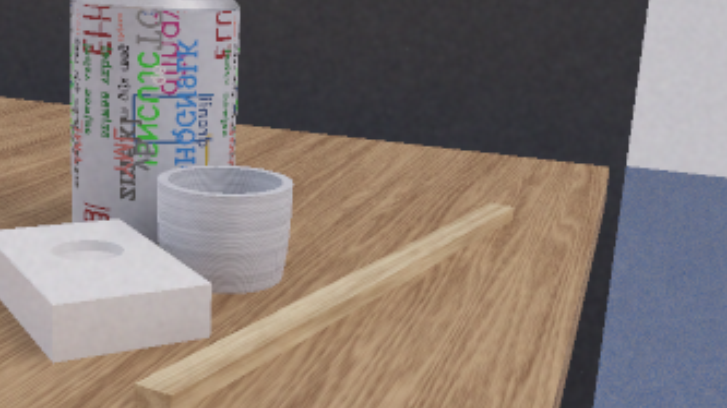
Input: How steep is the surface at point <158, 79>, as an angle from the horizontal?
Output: 90 degrees.
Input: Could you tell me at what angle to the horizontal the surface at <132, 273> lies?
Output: 0 degrees.
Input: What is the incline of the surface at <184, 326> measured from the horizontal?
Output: 90 degrees.
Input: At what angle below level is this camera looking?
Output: 14 degrees.
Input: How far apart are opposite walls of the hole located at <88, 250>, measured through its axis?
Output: 3 cm.
